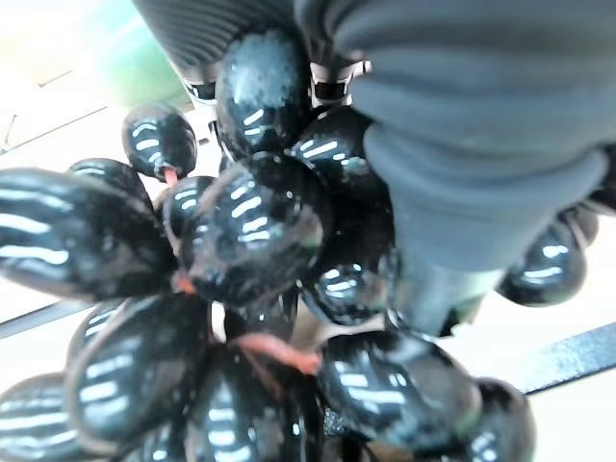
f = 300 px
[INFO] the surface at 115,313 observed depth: 6.5cm
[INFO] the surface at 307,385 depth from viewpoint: 6.9cm
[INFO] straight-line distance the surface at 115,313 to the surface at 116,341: 1.2cm
